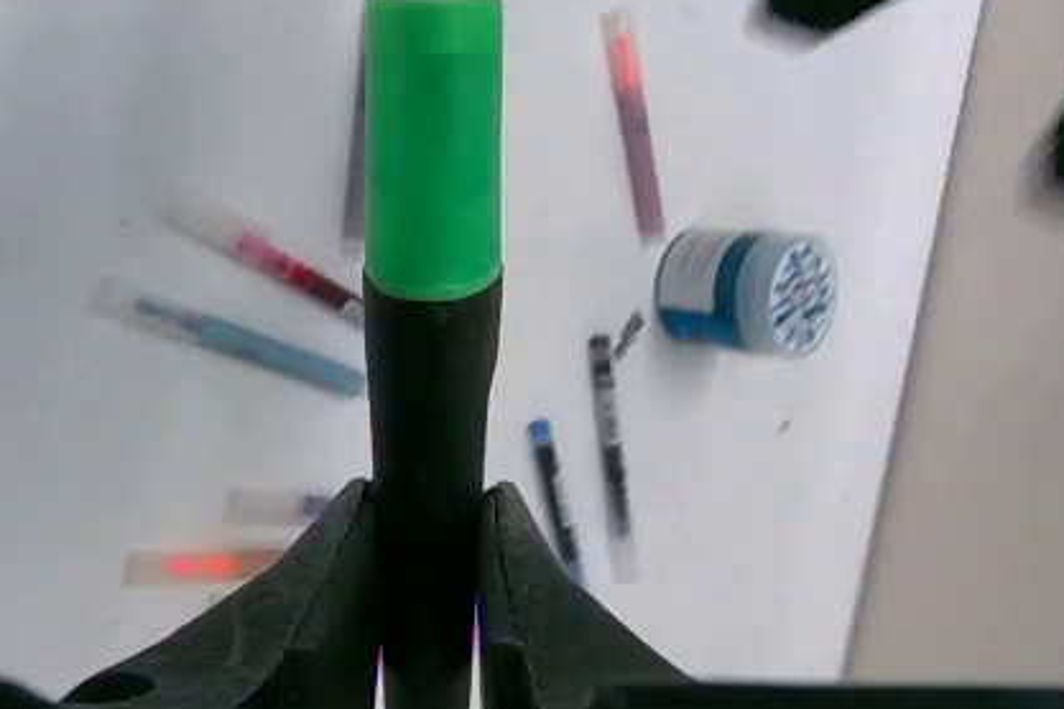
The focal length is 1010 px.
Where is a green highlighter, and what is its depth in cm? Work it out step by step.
Location: (432, 297)
Edge pixels: (371, 386), (488, 386)
Size in the image = 488 − 371 = 117 px
Real size ≈ 1.4 cm
Depth = focal length × real size / size in the image = 1010 × 1.4 / 117 = 12.1 cm
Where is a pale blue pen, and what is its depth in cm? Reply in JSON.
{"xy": [177, 322], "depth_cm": 36.5}
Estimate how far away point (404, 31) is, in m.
0.103
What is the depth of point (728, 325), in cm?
51.0
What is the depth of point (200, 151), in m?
0.364
